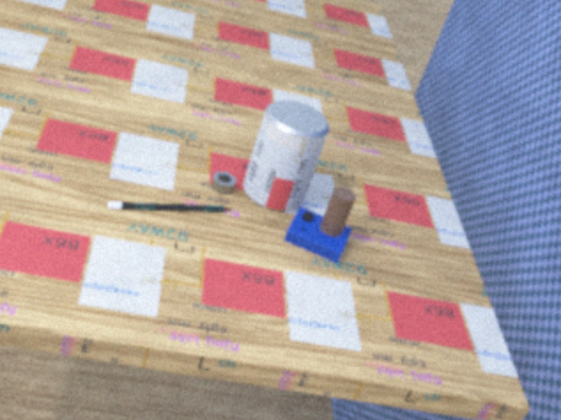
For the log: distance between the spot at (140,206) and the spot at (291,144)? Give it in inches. 6.9in
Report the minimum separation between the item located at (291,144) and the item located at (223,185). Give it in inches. 0.4in
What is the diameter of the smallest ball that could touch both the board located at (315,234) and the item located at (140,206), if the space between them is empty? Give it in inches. 2.6in
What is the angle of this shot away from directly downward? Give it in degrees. 55 deg
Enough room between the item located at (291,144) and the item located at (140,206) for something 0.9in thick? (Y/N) Y
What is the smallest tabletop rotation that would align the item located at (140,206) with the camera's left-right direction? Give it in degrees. 17 deg
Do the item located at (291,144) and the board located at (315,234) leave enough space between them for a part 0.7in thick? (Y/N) N
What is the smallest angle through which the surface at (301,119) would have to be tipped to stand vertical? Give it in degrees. 90 deg
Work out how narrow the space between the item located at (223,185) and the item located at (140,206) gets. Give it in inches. 1.1in
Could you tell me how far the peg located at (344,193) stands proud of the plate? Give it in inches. 2.0in
